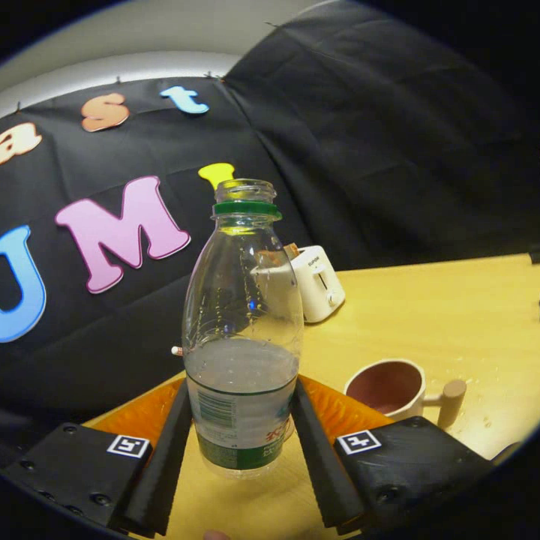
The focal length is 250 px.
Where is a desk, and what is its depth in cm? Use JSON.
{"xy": [455, 315], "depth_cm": 29.6}
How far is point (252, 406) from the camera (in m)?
0.10
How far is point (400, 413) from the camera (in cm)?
13.2
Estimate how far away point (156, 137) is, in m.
0.71
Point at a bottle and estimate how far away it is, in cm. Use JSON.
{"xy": [242, 330], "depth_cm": 10.2}
